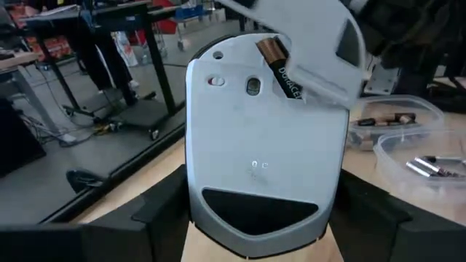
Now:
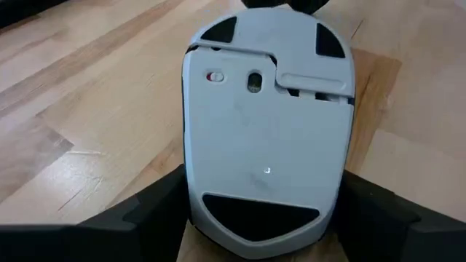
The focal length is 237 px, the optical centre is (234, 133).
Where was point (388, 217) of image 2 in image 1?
on the gripper
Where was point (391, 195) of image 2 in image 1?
on the gripper
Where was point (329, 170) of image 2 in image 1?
moved
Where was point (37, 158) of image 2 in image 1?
out of view
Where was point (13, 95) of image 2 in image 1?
out of view
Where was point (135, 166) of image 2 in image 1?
out of view
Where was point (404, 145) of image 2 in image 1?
out of view
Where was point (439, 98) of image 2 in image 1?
out of view
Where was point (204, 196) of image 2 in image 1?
moved
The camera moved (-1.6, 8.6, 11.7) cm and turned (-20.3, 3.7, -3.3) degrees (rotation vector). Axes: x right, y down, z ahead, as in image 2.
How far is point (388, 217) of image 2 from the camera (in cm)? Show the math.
In image 1: it moves with the camera, so can't triangulate
Depth by eye: about 6.3 cm
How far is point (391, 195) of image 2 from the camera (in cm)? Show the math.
In image 1: it moves with the camera, so can't triangulate
Depth by eye: about 7.4 cm
